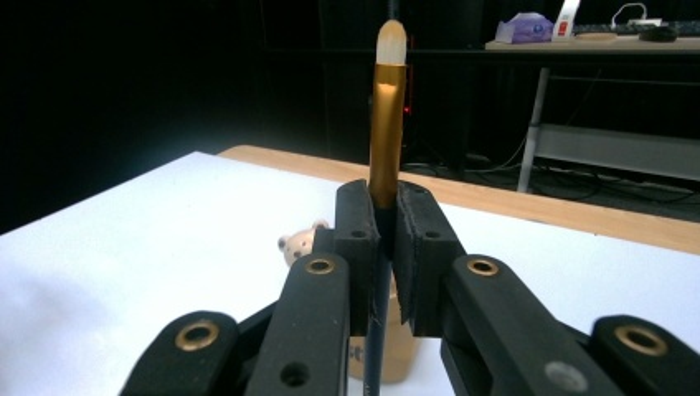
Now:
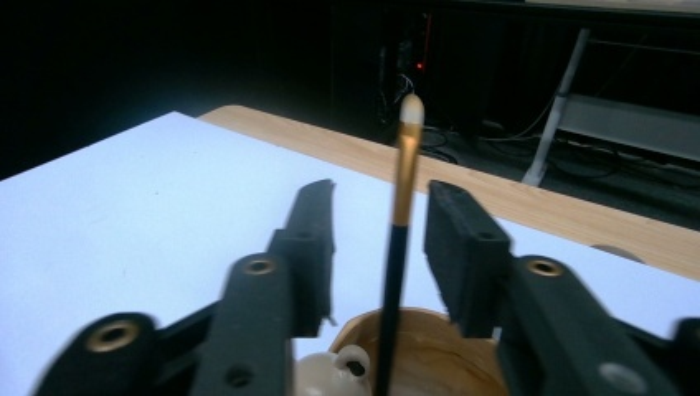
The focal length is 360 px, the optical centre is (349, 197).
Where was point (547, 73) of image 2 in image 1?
[521, 107]
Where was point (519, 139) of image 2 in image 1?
[504, 169]
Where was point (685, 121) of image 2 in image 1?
[646, 141]
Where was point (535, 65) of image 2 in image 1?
[509, 101]
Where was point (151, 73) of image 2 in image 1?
[167, 128]
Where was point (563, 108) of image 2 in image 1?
[537, 136]
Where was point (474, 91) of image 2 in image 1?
[456, 128]
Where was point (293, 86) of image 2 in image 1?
[291, 134]
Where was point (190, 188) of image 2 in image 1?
[217, 202]
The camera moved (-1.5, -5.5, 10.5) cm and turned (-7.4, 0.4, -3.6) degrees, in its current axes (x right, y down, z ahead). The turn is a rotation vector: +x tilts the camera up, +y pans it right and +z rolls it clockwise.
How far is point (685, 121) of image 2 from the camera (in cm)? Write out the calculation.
In image 1: (646, 141)
Lens distortion: small
Corrected for the turn = (646, 141) rotated by (7.4, -0.4, 3.6) degrees = (654, 112)
Disparity in x = 654 − 685 = -31 px
Pixels from centre = 654 − 349 = 305 px
Depth = (focal length × move right − pixels from centre × move ahead) / disparity = (360 × (-1.5) − 305 × 10.5) / (-31) = (-540 − 3202.5) / (-31) = -3742.5 / (-31) = 120.7 cm
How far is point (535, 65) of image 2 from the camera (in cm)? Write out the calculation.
In image 1: (509, 101)
Lens distortion: small
Corrected for the turn = (509, 101) rotated by (7.4, -0.4, 3.6) degrees = (520, 60)
Disparity in x = 520 − 535 = -15 px
Pixels from centre = 520 − 349 = 171 px
Depth = (focal length × move right − pixels from centre × move ahead) / disparity = (360 × (-1.5) − 171 × 10.5) / (-15) = (-540 − 1795.5) / (-15) = -2335.5 / (-15) = 155.7 cm
